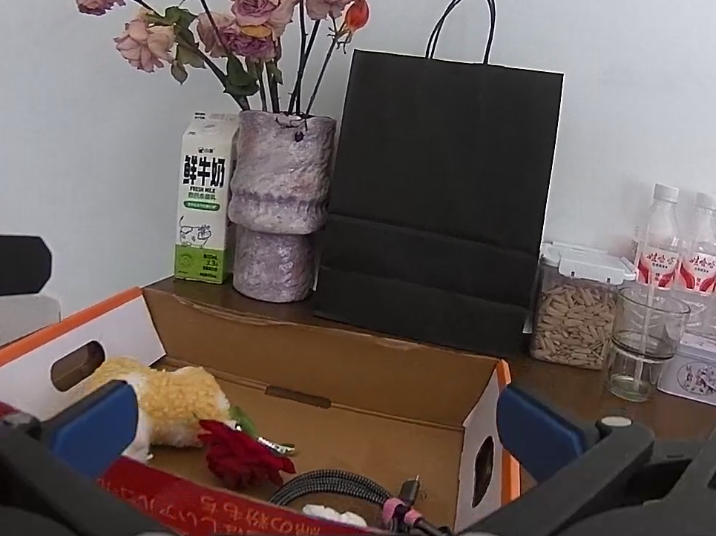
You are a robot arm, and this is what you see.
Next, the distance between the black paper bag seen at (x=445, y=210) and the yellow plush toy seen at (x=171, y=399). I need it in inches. 15.1
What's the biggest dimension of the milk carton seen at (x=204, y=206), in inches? 9.2
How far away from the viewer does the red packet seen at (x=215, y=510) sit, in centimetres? 23.8
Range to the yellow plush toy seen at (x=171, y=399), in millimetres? 353
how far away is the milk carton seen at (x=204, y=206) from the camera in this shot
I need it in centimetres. 73.5
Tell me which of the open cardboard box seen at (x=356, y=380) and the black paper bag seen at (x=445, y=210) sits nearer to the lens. open cardboard box
